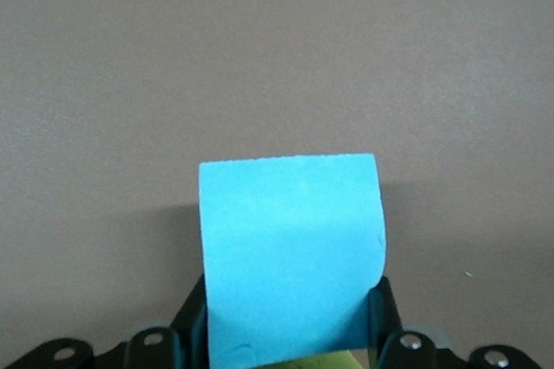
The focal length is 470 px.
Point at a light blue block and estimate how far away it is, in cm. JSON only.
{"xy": [293, 244], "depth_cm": 13.8}
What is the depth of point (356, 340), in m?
0.139
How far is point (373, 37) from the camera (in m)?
0.228
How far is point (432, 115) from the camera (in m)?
0.228
